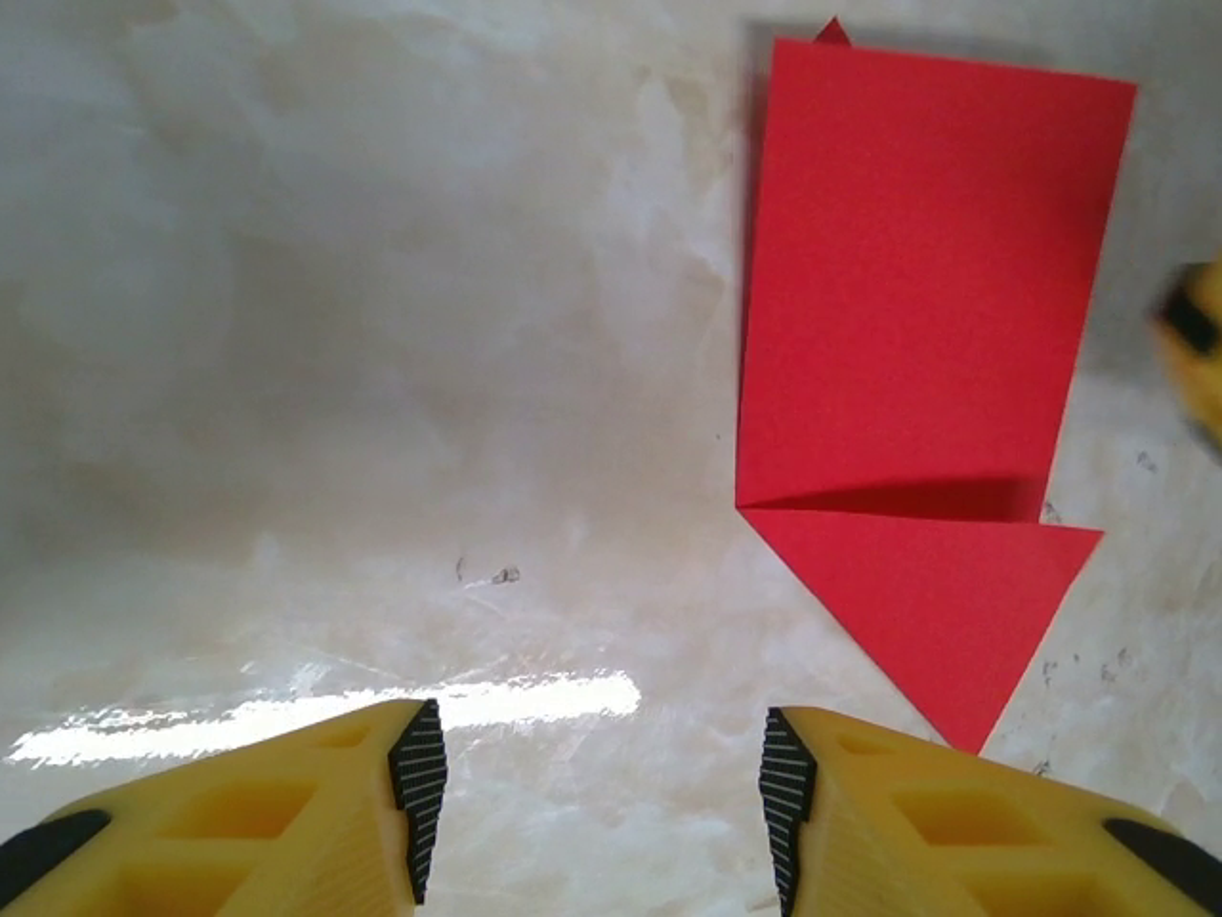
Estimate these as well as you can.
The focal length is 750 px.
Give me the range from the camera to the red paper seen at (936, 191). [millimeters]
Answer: Close to 171 mm.
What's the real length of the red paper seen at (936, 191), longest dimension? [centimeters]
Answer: It's 15.8 cm long.
